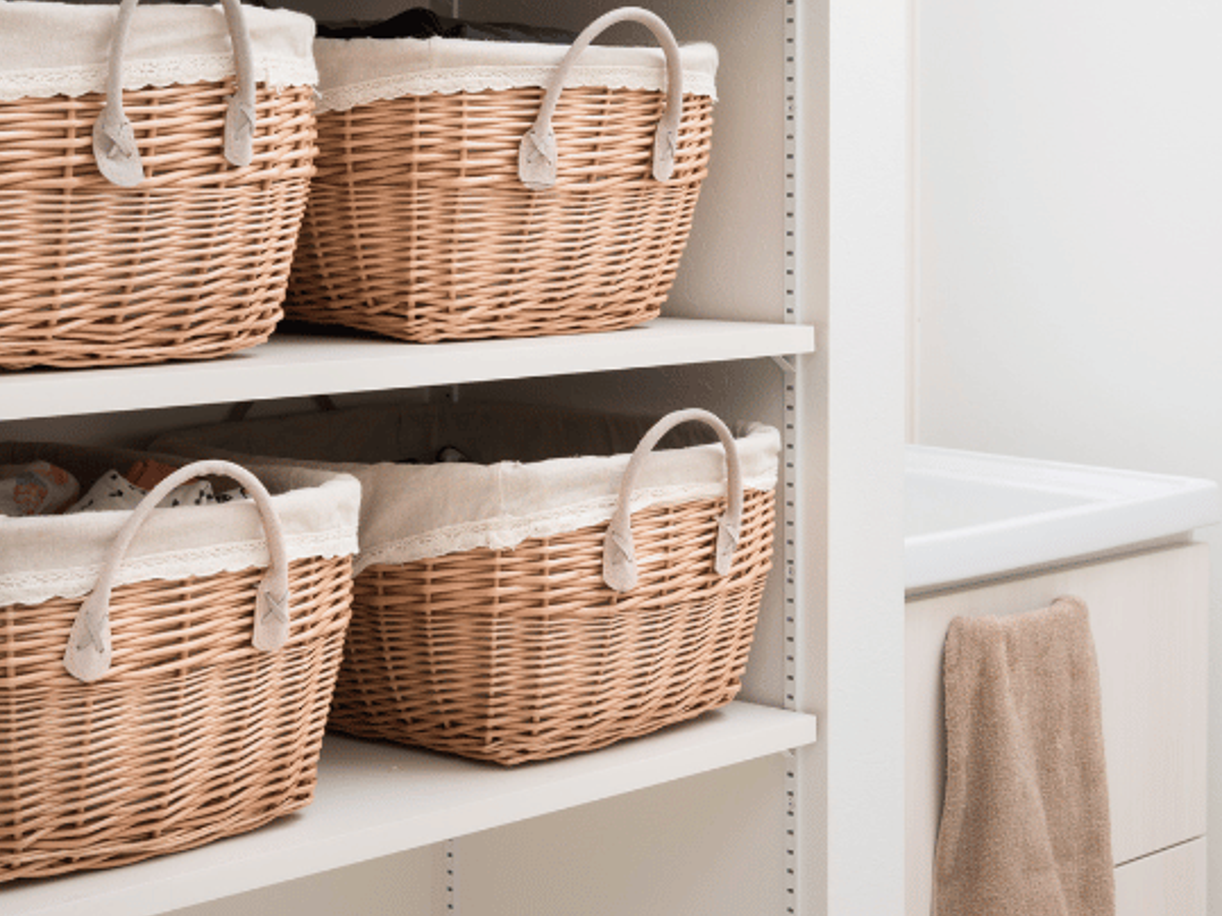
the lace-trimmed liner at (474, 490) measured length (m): 0.42
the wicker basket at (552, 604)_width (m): 0.28
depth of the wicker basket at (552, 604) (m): 1.91
